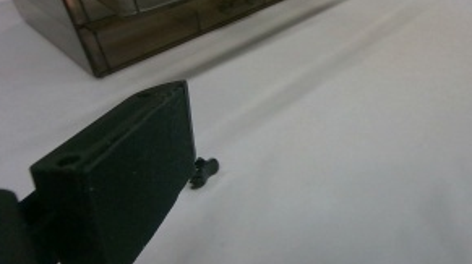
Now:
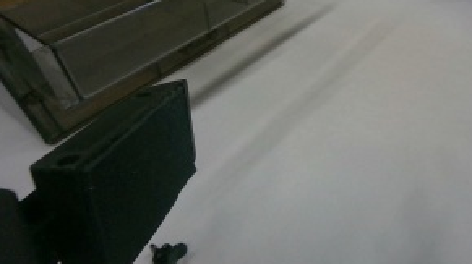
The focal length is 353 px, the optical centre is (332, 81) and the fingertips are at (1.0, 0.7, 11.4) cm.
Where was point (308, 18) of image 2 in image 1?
out of view
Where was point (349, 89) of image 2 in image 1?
[378, 56]
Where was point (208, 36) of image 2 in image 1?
out of view
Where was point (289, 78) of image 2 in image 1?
[321, 42]
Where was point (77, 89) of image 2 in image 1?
[135, 0]
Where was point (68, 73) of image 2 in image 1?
out of view
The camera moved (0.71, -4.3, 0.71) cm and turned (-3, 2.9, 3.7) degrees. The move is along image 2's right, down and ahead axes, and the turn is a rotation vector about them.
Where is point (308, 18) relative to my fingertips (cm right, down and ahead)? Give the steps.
Match in image 1: out of view, so can't triangulate
Estimated depth: about 35.0 cm
Right of the camera = (x - centre x) * depth / focal length = (308 - 332) * 35.0 / 353 = -2.4 cm
Down from the camera = (y - centre y) * depth / focal length = (18 - 81) * 35.0 / 353 = -6.2 cm
From the fingertips = (right, down, depth) - fingertips = (-2.4, -6.2, 35.0) - (1.0, 0.7, 11.4) = (-3.4, -6.9, 23.6) cm
Between the fingers? no
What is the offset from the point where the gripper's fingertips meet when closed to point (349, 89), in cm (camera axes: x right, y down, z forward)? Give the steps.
Match in image 1: (378, 56)
Lens distortion: small
Without the rotation = (378, 56) rotated by (3, -2.9, -3.7) degrees = (358, 35)
Disparity in y = 35 - 89 = -54 px
Pixels from centre = 35 - 81 = -46 px
Depth = (focal length * move down - pixels from centre * move ahead) / disparity = (353 * (-4.3) - (-46) * 0.71) / (-54) = (-1517.9 - (-32.66)) / (-54) = -1485.24 / (-54) = 27.5 cm
Right of the camera = (x - centre x) * depth / focal length = (349 - 332) * 27.5 / 353 = 1.3 cm
Down from the camera = (y - centre y) * depth / focal length = (89 - 81) * 27.5 / 353 = 0.6 cm
From the fingertips = (right, down, depth) - fingertips = (1.3, 0.6, 27.5) - (1.0, 0.7, 11.4) = (0.3, -0.1, 16.1) cm
Between the fingers? no
